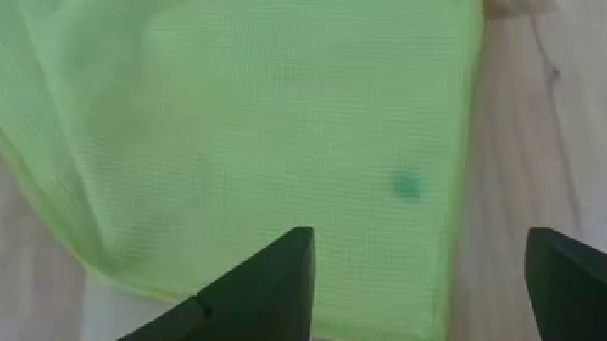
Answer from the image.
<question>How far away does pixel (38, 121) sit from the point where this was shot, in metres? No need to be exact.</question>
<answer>It's roughly 0.23 metres from the lens.</answer>
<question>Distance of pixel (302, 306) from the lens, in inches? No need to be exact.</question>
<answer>Somewhere near 4 inches.</answer>
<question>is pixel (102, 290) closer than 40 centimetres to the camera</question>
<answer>Yes.</answer>
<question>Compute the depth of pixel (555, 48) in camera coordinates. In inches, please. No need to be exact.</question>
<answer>I'd estimate 7 inches.</answer>
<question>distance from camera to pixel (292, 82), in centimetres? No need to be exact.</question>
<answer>20 centimetres, roughly.</answer>
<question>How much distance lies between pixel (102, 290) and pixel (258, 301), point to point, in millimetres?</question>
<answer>That's roughly 138 millimetres.</answer>
